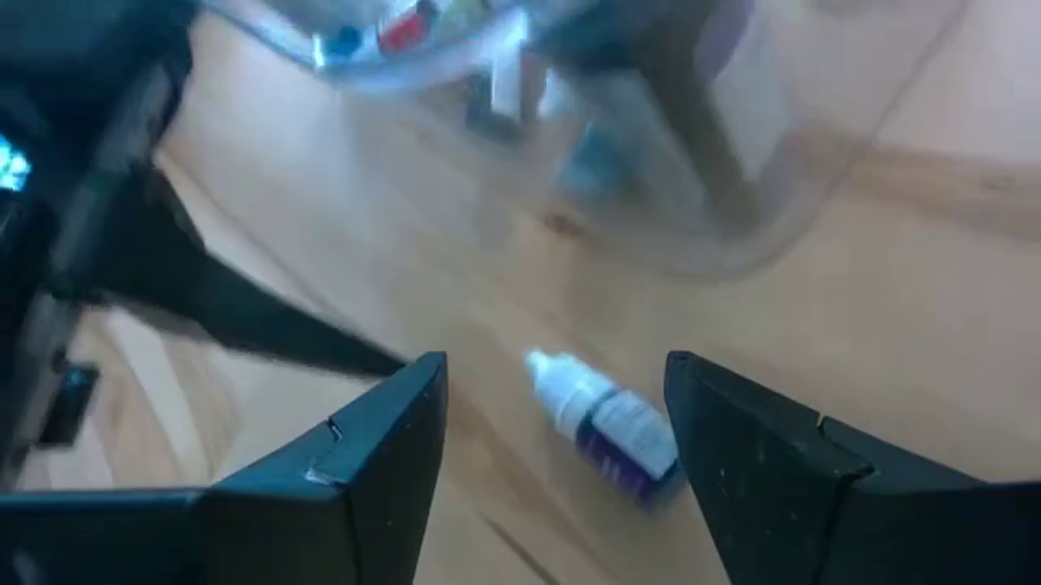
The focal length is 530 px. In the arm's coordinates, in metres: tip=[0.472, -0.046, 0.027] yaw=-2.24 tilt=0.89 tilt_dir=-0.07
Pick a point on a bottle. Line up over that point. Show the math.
Bottle: at (612, 424)
Spot straight below the gripper: (611, 393)
Gap right in the image ≈ 0.001 m
Gap up in the image ≈ -0.007 m
Image right, in the arm's axes = (cos(yaw), sin(yaw)) = (cos(-2.24), sin(-2.24)) = (-0.620, -0.784)
Image up, in the arm's axes = (-sin(yaw), cos(yaw)) = (0.784, -0.620)
Move = gap right × image right + gap up × image up = 0.001 × (-0.620, -0.784) + (-0.007) × (0.784, -0.620) = (-0.006, 0.004) m
New position = tip + move = (0.472, -0.046) + (-0.006, 0.004) = (0.466, -0.042) m
Length of the move = √((-0.006)² + 0.004²) = 0.007 m
Lined up to begin with (within 0.02 m)? 0.007 < 0.02, so yes
